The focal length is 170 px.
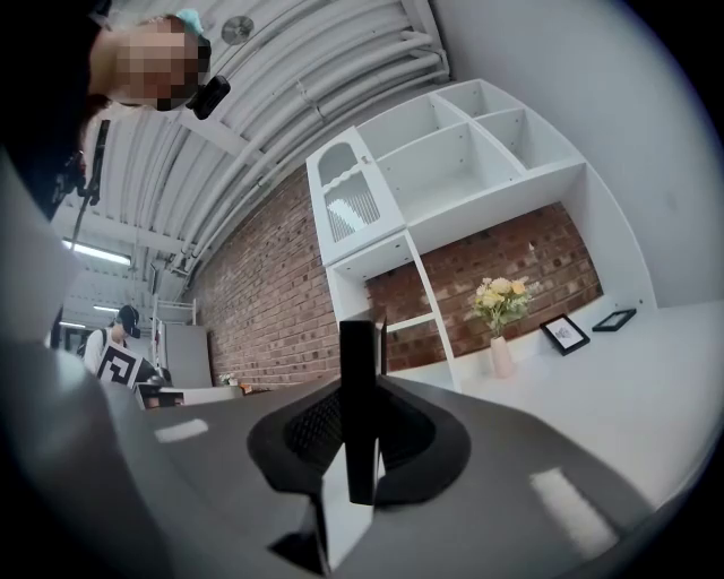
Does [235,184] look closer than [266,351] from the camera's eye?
No

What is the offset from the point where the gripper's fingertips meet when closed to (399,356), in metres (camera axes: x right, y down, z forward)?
(0.164, 0.233, 0.595)

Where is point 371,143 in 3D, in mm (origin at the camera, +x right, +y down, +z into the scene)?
(40, -715, 679)

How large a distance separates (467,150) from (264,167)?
1.479 meters

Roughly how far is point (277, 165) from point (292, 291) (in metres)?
1.095

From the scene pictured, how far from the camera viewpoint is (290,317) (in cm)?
102.0

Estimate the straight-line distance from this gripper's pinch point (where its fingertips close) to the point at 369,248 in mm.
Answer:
433

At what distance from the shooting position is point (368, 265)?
1.935 ft

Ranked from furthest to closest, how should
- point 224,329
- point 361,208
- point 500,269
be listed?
point 224,329 → point 500,269 → point 361,208

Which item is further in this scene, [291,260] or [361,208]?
[291,260]

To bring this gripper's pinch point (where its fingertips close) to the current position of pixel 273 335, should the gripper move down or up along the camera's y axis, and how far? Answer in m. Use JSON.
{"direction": "down", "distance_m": 0.252}

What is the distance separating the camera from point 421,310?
2.270 feet

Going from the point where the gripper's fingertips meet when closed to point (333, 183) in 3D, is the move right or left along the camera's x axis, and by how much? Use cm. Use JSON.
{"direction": "left", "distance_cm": 11.0}

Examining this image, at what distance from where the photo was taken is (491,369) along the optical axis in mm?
461

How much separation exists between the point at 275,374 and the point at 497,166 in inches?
61.28

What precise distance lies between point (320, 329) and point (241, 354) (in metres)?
0.925

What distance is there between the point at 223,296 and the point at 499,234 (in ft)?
7.417

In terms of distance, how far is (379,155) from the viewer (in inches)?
29.20

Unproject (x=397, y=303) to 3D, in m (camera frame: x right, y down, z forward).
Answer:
(0.150, 0.058, 0.739)

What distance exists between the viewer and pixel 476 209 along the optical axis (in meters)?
0.429

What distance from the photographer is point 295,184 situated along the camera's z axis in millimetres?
1238

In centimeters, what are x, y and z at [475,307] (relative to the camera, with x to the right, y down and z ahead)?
(39.1, 5.8, 53.4)

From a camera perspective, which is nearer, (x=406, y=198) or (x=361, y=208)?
(x=361, y=208)

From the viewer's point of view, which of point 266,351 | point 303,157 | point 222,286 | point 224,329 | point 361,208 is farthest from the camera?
point 222,286

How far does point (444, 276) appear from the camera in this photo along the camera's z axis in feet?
2.202

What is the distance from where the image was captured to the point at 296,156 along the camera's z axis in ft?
3.911

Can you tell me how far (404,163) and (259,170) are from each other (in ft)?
4.227
